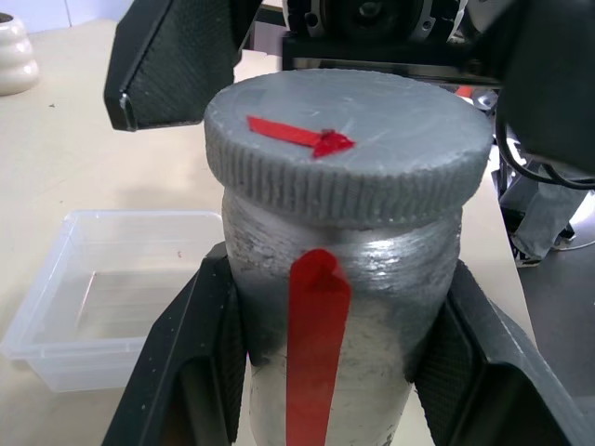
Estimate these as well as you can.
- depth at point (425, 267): 59 millimeters
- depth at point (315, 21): 106 millimeters
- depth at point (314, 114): 62 millimeters
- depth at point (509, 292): 292 millimeters
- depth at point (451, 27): 106 millimeters
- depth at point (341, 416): 74 millimeters
